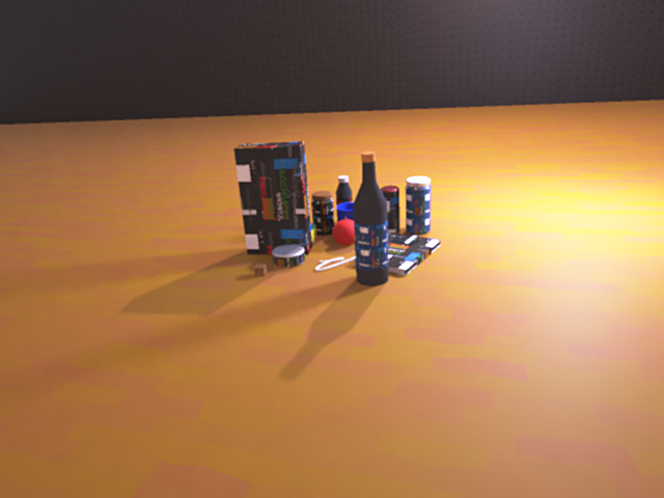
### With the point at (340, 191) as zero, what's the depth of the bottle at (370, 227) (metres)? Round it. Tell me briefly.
Something like -0.4 metres.

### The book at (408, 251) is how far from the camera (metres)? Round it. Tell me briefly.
1.4 metres or so.

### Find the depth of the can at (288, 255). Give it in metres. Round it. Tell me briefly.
The camera is 1.3 metres from the can at (288, 255).

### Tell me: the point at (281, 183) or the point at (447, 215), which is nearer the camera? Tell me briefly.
It's the point at (281, 183).

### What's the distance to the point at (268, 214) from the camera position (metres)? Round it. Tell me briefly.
1.4 metres, roughly.

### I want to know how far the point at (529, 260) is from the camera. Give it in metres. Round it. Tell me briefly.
That's 1.3 metres.

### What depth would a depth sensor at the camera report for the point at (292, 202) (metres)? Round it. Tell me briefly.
Looks like 1.4 metres.

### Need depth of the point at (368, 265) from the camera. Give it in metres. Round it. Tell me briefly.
Estimated at 1.2 metres.

